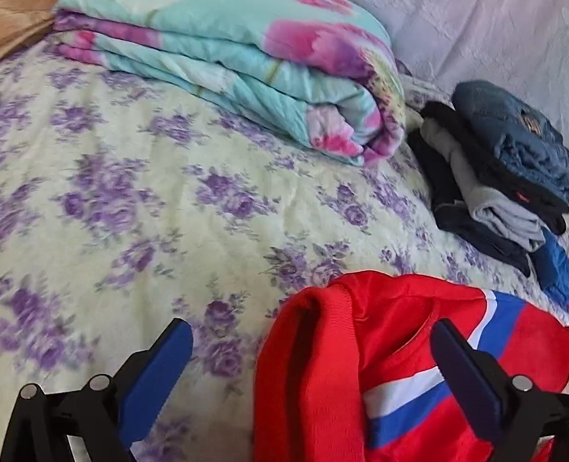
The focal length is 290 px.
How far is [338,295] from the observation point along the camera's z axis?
13.7 centimetres

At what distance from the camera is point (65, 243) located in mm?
132

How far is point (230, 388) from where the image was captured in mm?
129

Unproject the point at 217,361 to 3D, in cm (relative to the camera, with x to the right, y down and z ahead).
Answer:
(-3.5, 6.5, 13.4)

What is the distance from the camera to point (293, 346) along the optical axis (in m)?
0.13

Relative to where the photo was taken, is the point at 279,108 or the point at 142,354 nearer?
the point at 142,354

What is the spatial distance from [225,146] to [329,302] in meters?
0.16

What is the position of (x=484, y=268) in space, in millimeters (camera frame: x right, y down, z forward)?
(264, 49, 321)

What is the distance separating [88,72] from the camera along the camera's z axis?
0.728ft

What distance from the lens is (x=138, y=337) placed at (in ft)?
0.41

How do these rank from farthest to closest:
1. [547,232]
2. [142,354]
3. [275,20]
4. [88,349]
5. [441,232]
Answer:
[547,232], [441,232], [275,20], [88,349], [142,354]

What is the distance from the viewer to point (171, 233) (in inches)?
6.56

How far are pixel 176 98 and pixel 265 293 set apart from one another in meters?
0.20

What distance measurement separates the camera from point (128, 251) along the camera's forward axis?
0.15 meters

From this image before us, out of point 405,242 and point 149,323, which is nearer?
point 149,323

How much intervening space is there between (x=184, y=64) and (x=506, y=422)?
32.8 centimetres

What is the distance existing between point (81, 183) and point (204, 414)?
0.513 feet

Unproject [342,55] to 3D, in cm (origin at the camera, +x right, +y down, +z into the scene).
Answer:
(4.9, -15.8, 22.5)

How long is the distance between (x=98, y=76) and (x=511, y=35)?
0.77m

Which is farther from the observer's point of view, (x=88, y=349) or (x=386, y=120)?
(x=386, y=120)

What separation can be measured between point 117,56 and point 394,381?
0.37 meters

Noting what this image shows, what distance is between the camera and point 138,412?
6.3cm

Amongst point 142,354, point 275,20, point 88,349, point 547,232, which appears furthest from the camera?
point 547,232
